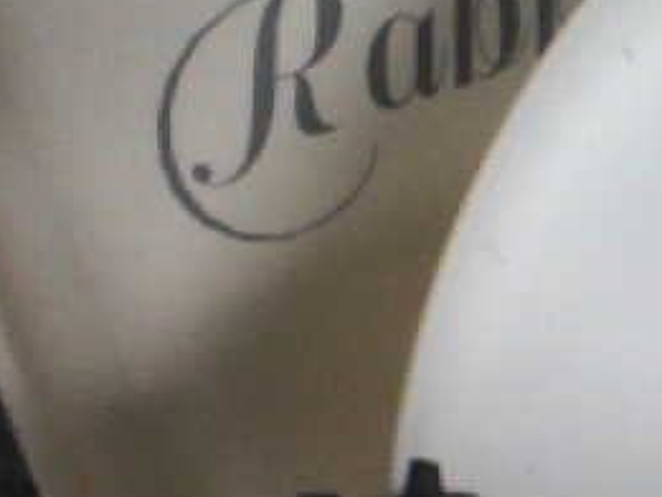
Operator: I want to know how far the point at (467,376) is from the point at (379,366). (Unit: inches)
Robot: 0.8 inches
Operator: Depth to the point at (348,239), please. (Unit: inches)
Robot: 6.4 inches
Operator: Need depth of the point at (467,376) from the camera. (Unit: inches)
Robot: 5.7 inches
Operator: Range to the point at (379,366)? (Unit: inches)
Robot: 6.4 inches
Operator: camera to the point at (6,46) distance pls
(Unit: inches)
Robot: 6.2 inches
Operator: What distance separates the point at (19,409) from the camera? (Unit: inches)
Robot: 5.6 inches
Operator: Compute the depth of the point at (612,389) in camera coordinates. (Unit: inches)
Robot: 6.0 inches
